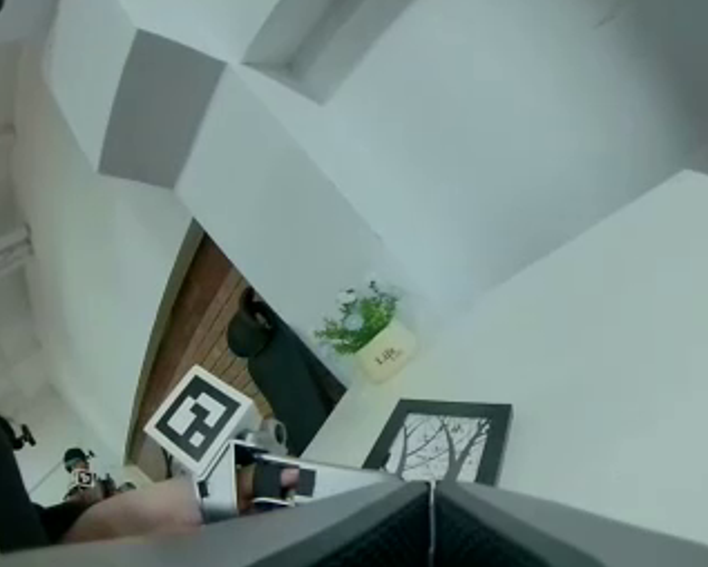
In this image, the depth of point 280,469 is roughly 0.227 m.
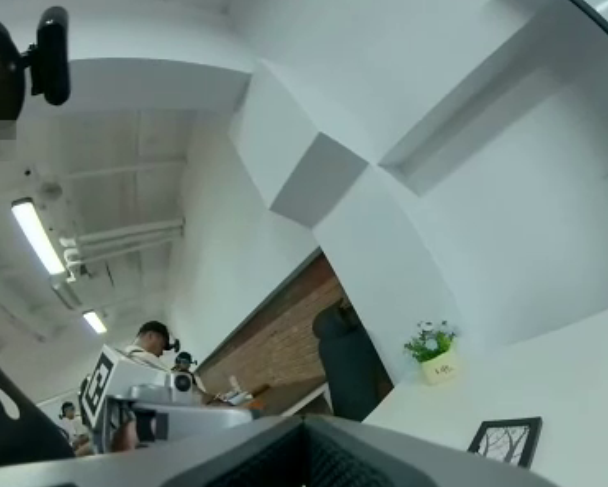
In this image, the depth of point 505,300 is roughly 0.694 m.
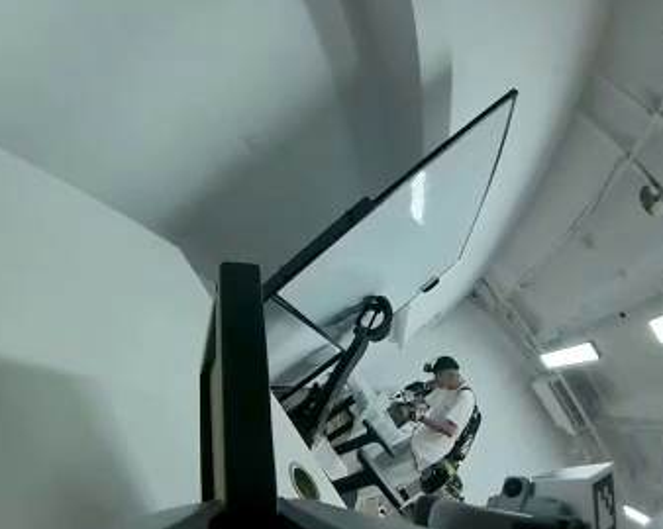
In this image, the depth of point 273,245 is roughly 1.075 m.
